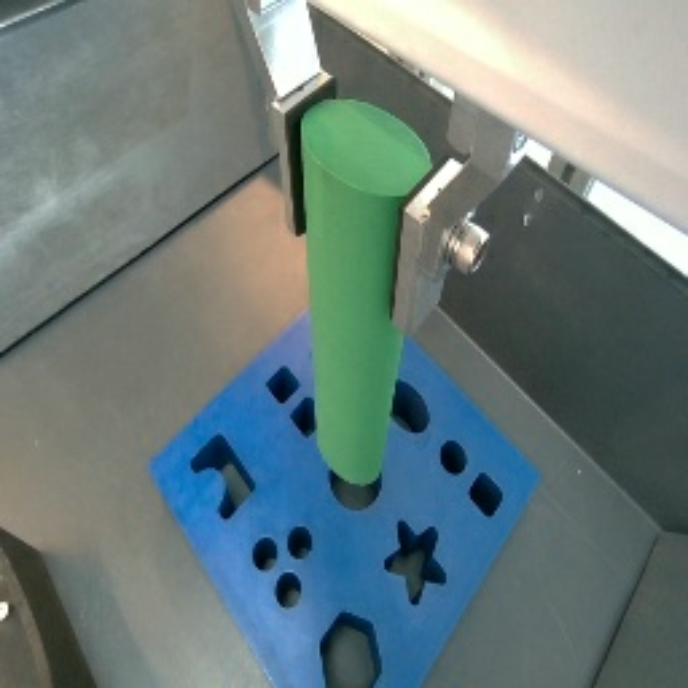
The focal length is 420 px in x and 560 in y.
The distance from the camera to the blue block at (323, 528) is 0.321m.
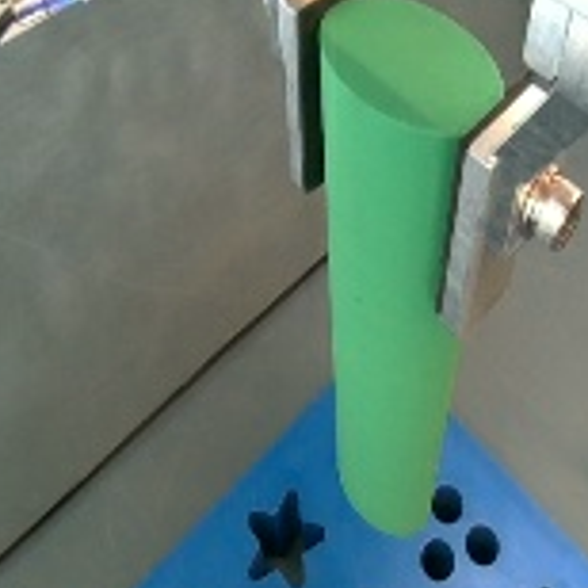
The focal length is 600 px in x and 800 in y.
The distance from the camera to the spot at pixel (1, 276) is 0.406m.
